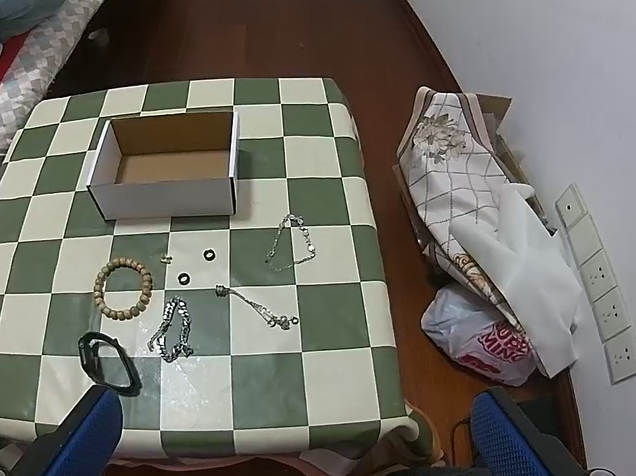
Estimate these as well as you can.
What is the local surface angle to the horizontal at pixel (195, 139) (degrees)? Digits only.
86

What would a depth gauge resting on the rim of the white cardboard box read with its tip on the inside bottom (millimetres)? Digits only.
67

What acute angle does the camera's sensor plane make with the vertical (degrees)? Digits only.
56

